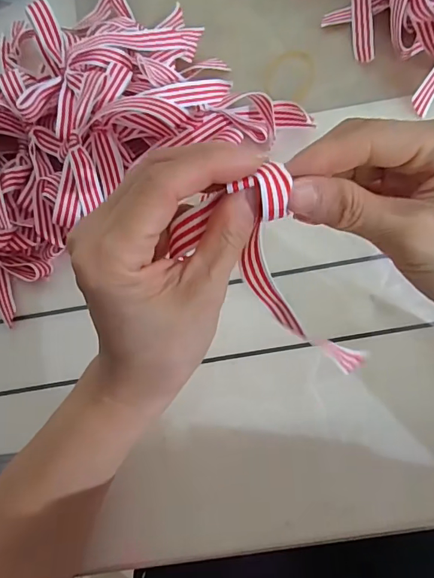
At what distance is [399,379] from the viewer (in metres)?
0.278

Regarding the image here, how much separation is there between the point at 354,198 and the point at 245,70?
230mm

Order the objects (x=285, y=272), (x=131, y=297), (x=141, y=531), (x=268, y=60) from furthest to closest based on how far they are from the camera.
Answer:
(x=268, y=60), (x=285, y=272), (x=141, y=531), (x=131, y=297)

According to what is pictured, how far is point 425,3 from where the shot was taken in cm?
32.0

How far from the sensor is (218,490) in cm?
27.3

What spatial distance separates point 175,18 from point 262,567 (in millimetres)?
489

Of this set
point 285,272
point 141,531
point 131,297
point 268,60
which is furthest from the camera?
point 268,60

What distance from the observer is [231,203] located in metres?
0.181

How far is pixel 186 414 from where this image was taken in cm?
28.2

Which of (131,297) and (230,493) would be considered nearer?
(131,297)

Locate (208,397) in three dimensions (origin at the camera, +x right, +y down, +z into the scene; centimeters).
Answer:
(-0.6, 6.9, 28.3)

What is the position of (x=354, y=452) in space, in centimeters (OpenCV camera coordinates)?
(8.4, 10.0, 27.2)

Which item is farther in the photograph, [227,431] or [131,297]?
[227,431]

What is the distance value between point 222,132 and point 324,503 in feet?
0.836

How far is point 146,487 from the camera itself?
0.894 ft

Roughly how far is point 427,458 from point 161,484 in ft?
0.524

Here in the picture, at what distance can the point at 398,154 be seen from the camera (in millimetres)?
177

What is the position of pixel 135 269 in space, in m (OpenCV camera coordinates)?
(-0.030, -0.007, 0.168)

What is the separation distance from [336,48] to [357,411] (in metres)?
0.276

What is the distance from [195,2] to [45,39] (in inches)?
6.01

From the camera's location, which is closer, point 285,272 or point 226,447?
point 226,447

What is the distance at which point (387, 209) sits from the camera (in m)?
0.177

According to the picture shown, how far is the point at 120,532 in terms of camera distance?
26.2 centimetres
